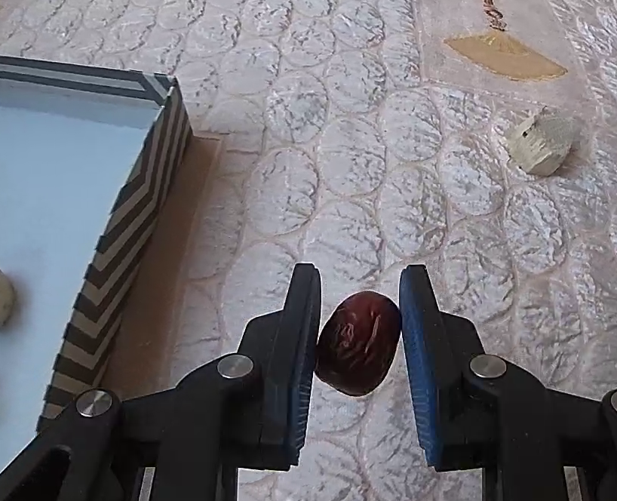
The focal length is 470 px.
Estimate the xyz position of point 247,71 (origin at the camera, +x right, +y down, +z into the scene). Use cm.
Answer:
(-3.3, -9.0, 22.2)

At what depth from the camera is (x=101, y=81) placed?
0.179 meters

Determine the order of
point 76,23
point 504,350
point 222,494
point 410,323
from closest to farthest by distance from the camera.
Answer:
point 222,494, point 410,323, point 504,350, point 76,23

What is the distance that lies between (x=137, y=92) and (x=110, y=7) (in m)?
0.123

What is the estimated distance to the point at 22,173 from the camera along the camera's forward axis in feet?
0.632

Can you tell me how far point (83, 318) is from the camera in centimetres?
13.5

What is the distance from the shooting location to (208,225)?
0.610 ft

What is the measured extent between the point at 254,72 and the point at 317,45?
39 millimetres

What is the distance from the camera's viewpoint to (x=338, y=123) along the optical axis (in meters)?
0.210

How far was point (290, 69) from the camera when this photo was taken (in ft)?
0.734

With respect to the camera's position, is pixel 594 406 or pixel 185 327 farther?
pixel 185 327

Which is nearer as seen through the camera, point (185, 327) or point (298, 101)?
point (185, 327)

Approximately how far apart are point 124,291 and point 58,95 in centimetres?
10.6

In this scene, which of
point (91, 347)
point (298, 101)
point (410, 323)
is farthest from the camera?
point (298, 101)

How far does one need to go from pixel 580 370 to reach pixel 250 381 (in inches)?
5.61

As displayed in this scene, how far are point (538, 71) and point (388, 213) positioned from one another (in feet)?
0.454

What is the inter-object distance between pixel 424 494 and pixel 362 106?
0.564 ft

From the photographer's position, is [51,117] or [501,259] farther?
[51,117]

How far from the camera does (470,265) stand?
0.180 meters

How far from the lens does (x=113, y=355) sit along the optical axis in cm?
16.2

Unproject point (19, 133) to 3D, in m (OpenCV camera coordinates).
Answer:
(-0.151, -0.053, 0.203)

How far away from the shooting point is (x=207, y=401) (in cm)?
7.7

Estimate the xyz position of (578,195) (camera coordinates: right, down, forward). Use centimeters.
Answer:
(12.8, -2.3, 19.4)
